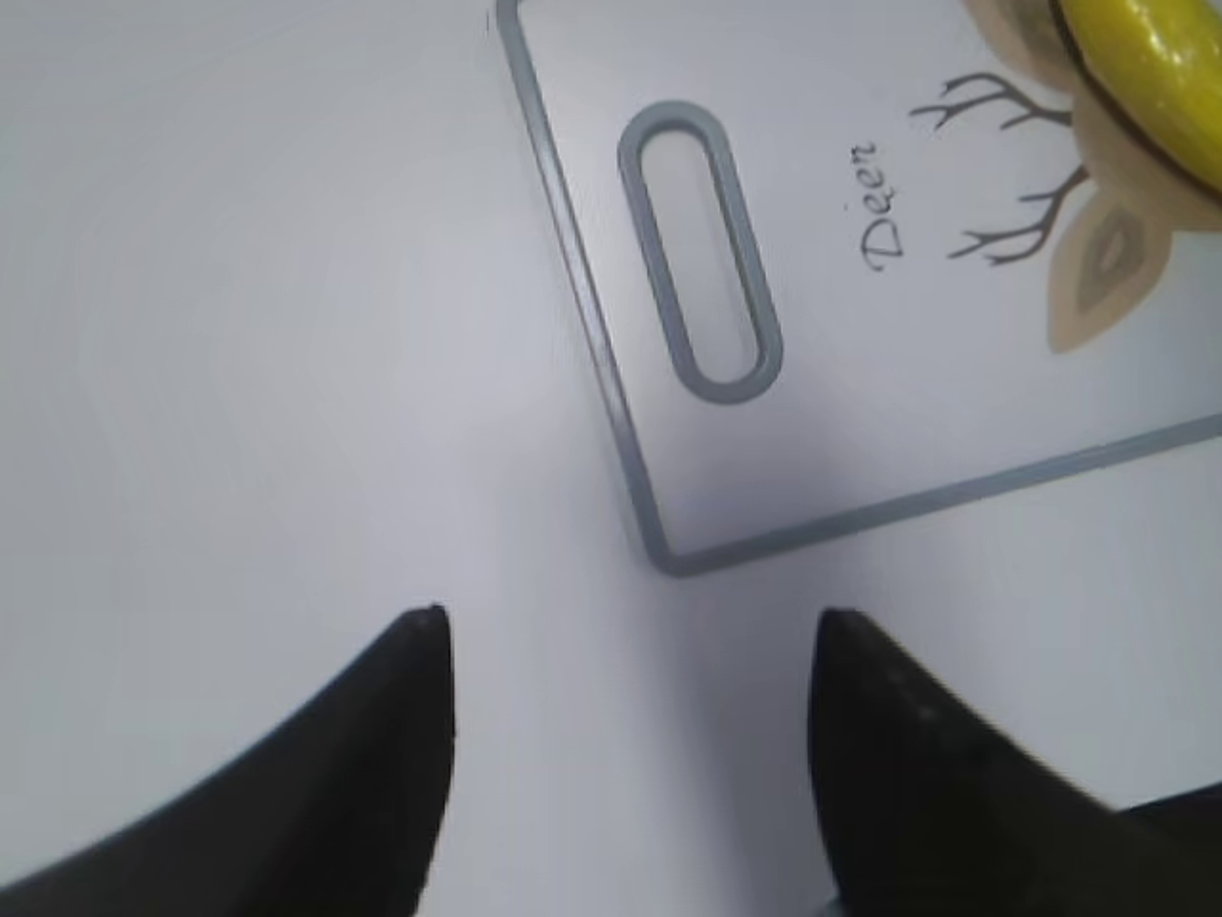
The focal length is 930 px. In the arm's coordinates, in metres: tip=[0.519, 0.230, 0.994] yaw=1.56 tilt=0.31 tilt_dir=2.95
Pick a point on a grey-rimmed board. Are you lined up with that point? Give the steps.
Grey-rimmed board: at (1180, 434)
Where the gripper would land: (589, 485)
Error right in the image ≈ 0.212 m
Error up in the image ≈ 0.021 m
Image right, in the arm's axes = (cos(yaw), sin(yaw)) = (cos(1.56), sin(1.56)) = (0.011, 1.000)
Image up, in the arm's axes = (-sin(yaw), cos(yaw)) = (-1.000, 0.011)
Move = error right · image right + error up · image up = 0.212 · (0.011, 1.000) + 0.021 · (-1.000, 0.011) = (-0.019, 0.212) m
Target = tip + move = (0.519, 0.230) + (-0.019, 0.212) = (0.500, 0.442) m
Length of the move = √((-0.019)² + 0.212²) = 0.213 m
Lined up (within 0.02 m)? 0.213 ≥ 0.02, so no
